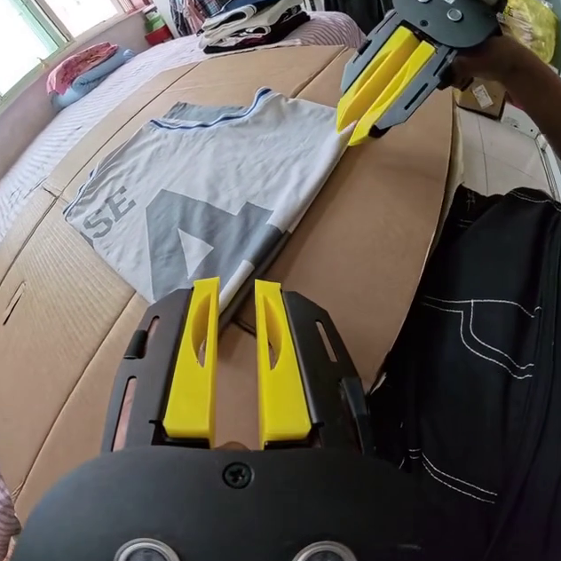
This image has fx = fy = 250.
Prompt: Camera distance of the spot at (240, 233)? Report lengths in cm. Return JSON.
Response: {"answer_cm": 38.0}

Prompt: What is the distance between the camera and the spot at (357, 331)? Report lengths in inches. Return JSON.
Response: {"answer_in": 12.1}

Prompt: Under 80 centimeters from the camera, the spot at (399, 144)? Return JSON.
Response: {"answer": true}

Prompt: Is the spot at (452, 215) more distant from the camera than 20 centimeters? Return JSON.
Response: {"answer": true}

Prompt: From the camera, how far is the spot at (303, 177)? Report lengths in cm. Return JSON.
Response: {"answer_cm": 39.8}

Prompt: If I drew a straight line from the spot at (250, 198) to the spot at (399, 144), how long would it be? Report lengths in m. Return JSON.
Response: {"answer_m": 0.307}

